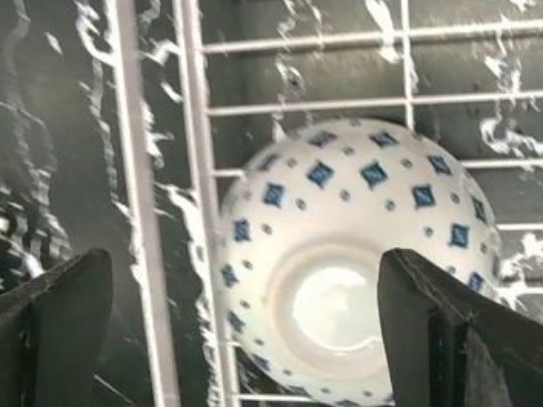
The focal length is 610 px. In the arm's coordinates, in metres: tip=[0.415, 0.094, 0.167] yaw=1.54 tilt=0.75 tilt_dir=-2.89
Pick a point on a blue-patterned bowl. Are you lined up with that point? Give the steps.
Blue-patterned bowl: pixel (343, 192)
Going straight down, the gripper lands at: (294, 210)
Error right in the picture ≈ 0.017 m
Error up in the picture ≈ 0.007 m
Picture right, in the arm's axes = (cos(yaw), sin(yaw)) = (cos(1.54), sin(1.54)) = (0.031, 1.000)
Picture up, in the arm's axes = (-sin(yaw), cos(yaw)) = (-1.000, 0.031)
Move = error right × picture right + error up × picture up = 0.017 × (0.031, 1.000) + 0.007 × (-1.000, 0.031) = (-0.006, 0.017) m
New position = tip + move = (0.415, 0.094) + (-0.006, 0.017) = (0.409, 0.111) m
Length of the move = √((-0.006)² + 0.017²) = 0.018 m
Lined up (within 0.02 m)? 0.018 < 0.02, so yes
